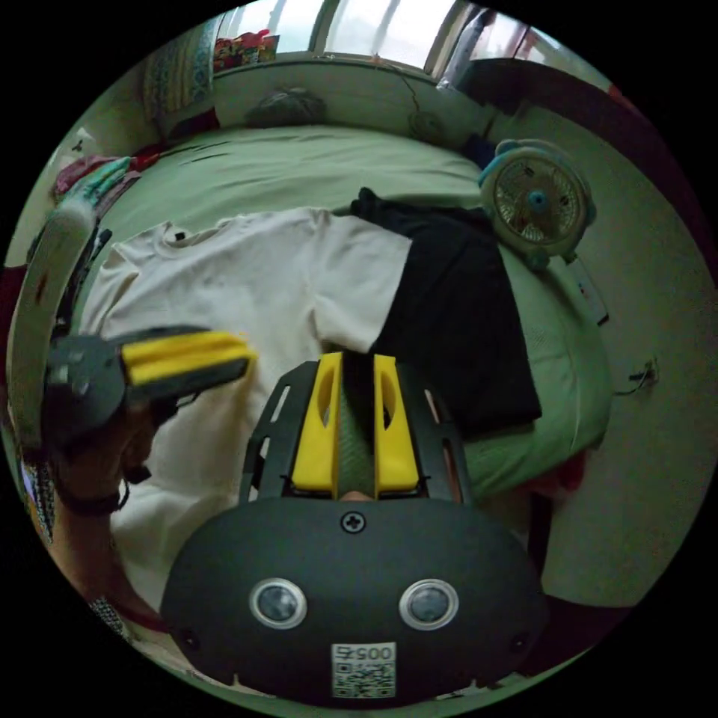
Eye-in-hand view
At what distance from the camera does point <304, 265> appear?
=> Estimated at 25.5 cm.
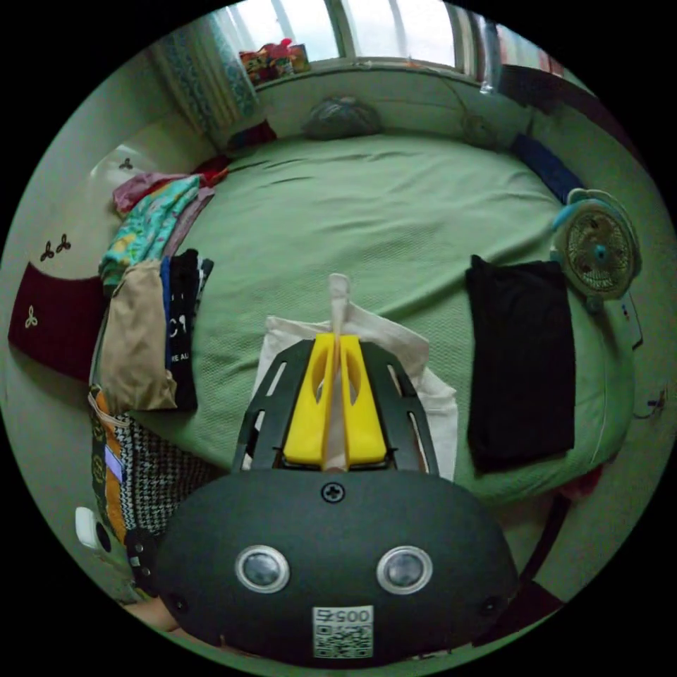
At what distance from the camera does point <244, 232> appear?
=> Estimated at 49.2 cm.
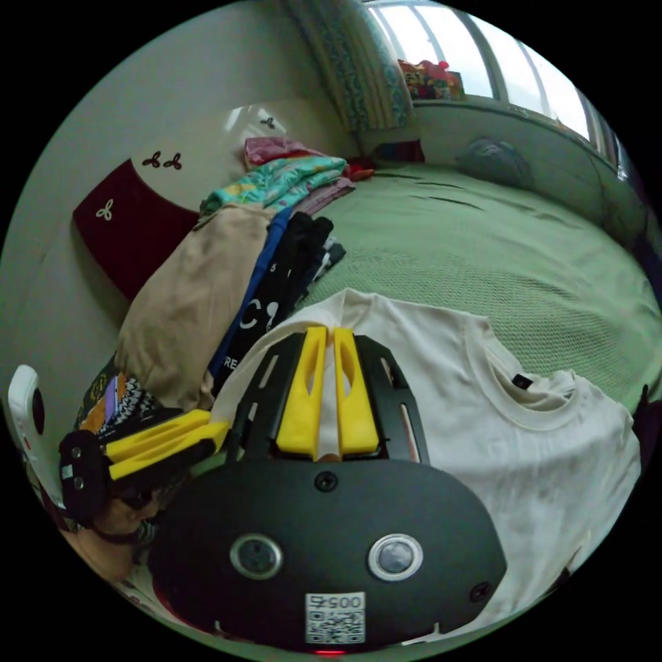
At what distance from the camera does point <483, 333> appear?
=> Estimated at 19.0 cm.
